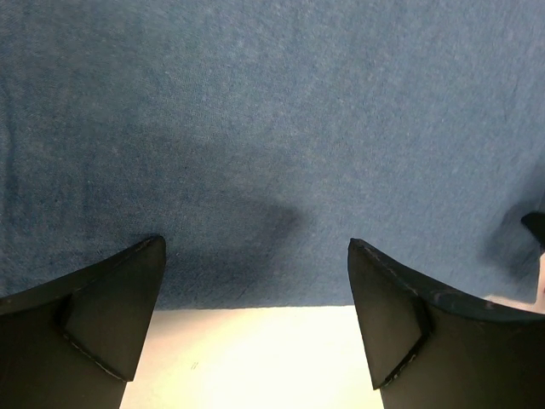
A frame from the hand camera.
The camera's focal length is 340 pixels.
Of the spot at column 321, row 207 and the spot at column 134, row 44, the one in front from the camera's view is the spot at column 134, row 44.
From the lens, the spot at column 318, row 210 is about 18.2 cm away.
The distance from the camera to the spot at column 83, row 341 is 8.6 cm.
